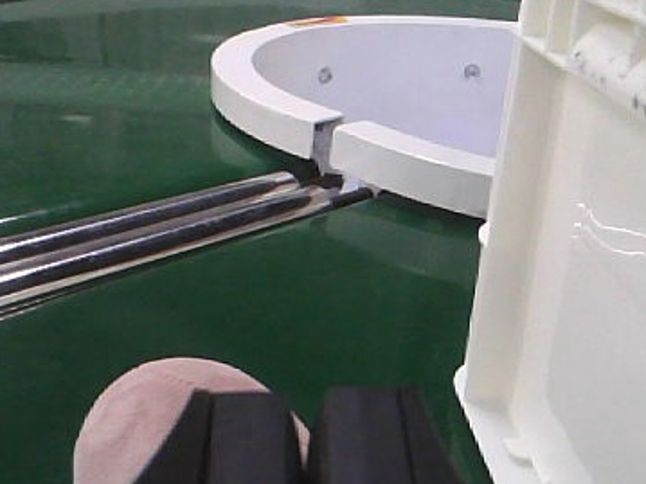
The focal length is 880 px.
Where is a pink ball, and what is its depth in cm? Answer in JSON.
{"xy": [137, 434], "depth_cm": 30.8}
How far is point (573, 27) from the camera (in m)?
0.318
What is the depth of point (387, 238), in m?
0.577
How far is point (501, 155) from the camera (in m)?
0.374
